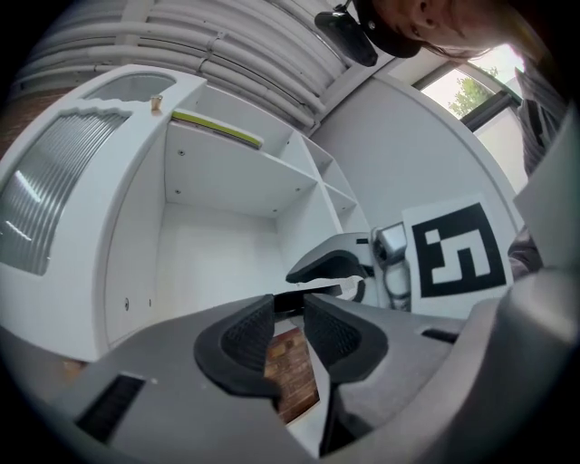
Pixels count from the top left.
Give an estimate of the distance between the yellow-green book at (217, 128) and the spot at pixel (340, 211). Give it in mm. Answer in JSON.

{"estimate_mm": 561}

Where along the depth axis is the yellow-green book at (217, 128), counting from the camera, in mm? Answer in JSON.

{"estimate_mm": 200}

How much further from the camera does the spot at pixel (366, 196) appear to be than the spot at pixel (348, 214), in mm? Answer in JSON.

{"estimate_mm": 257}

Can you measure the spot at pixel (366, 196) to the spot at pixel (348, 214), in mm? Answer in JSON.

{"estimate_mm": 400}

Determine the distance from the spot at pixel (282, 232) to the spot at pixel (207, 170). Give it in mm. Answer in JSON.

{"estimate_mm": 319}

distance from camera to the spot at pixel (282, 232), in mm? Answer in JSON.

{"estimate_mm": 507}

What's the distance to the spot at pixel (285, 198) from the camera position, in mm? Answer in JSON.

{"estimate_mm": 439}

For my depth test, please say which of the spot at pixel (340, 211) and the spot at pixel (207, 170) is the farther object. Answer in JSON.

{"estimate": "spot at pixel (340, 211)"}

